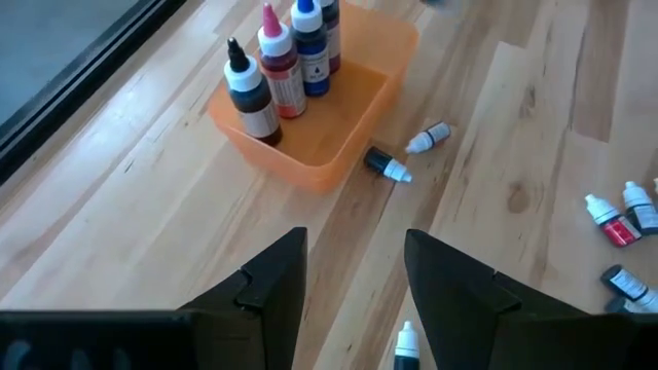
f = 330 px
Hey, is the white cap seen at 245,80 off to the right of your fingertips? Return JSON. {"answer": false}
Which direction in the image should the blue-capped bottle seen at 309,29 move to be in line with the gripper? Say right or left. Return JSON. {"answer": "right"}
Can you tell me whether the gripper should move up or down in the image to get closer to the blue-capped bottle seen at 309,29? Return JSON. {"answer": "up"}
